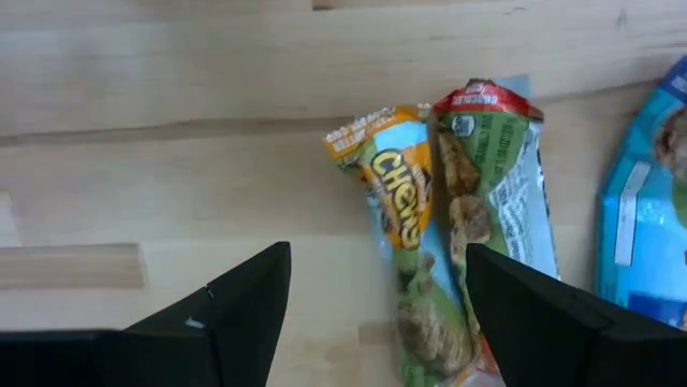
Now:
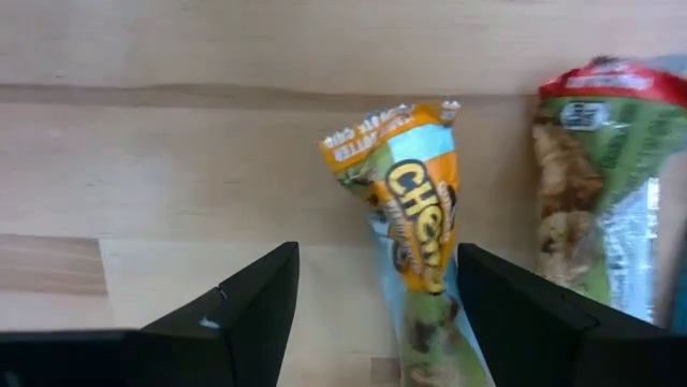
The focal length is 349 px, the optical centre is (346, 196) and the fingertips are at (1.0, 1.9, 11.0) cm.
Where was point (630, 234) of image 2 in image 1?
[520, 210]
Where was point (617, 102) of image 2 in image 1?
[480, 115]
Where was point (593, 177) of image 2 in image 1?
[472, 170]
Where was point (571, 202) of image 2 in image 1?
[462, 190]
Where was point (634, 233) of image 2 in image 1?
[520, 209]
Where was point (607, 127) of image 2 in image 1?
[476, 133]
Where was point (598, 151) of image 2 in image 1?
[473, 151]
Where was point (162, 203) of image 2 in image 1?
[187, 211]
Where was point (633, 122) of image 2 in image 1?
[491, 128]
